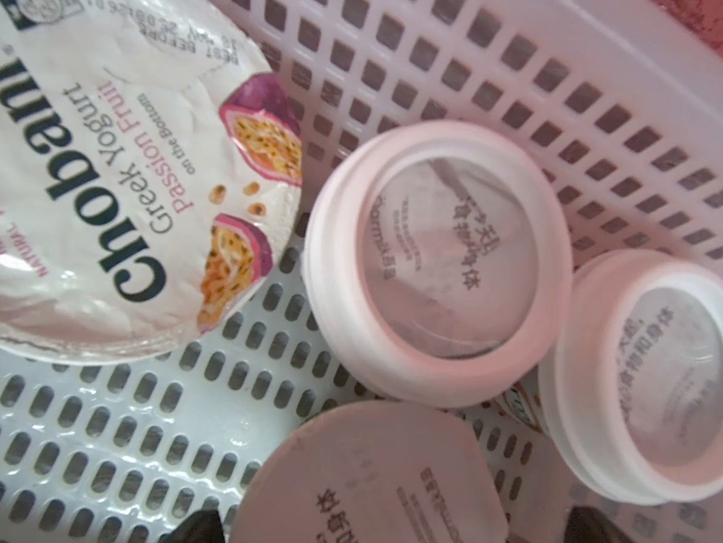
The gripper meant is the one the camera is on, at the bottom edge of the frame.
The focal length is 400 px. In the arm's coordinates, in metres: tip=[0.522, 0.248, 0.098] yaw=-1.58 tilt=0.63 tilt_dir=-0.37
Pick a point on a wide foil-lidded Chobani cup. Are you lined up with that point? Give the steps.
Wide foil-lidded Chobani cup: at (78, 153)
Where the gripper would land, going straight down: (385, 527)
Offset right in the picture ≈ -0.079 m
Offset up in the picture ≈ 0.085 m
Picture right, in the arm's axes = (cos(yaw), sin(yaw)) = (cos(-1.58), sin(-1.58)) = (-0.009, -1.000)
Picture up, in the arm's axes = (-sin(yaw), cos(yaw)) = (1.000, -0.009)
Move = offset right * picture right + offset up * picture up = -0.079 * (-0.009, -1.000) + 0.085 * (1.000, -0.009) = (0.086, 0.078) m
Target = tip + move = (0.522, 0.248) + (0.086, 0.078) = (0.608, 0.326) m
Distance to move = sqrt(0.086^2 + 0.078^2) = 0.116 m
Lined up (within 0.02 m)? 0.116 >= 0.02, so no
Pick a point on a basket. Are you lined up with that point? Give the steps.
Basket: at (11, 473)
Where the gripper would land, going straight down: (385, 527)
Offset right in the picture ≈ -0.117 m
Offset up in the picture ≈ 0.001 m
Picture right, in the arm's axes = (cos(yaw), sin(yaw)) = (cos(-1.58), sin(-1.58)) = (-0.009, -1.000)
Picture up, in the arm's axes = (-sin(yaw), cos(yaw)) = (1.000, -0.009)
Move = offset right * picture right + offset up * picture up = -0.117 * (-0.009, -1.000) + 0.001 * (1.000, -0.009) = (0.002, 0.117) m
Target = tip + move = (0.522, 0.248) + (0.002, 0.117) = (0.524, 0.365) m
Distance to move = sqrt(0.002^2 + 0.117^2) = 0.117 m
Lined up (within 0.02 m)? 0.117 >= 0.02, so no
